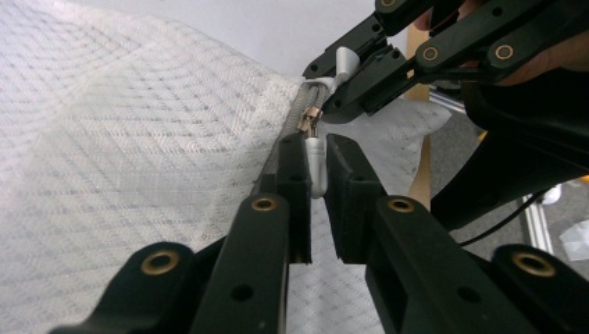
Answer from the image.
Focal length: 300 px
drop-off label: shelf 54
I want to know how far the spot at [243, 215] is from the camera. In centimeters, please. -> roughly 7.3cm
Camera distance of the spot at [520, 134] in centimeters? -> roughly 19.4cm
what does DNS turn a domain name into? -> An IP address
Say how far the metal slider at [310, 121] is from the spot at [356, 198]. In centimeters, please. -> roughly 5.4cm
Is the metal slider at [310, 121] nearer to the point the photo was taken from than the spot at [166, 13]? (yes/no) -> yes
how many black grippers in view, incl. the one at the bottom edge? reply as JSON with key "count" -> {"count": 2}
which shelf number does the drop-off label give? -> Shelf 54
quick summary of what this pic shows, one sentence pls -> Two black grippers are working at a metal zipper on white textured fabric, with a grey floor visible at the right.
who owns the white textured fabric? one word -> Unknown
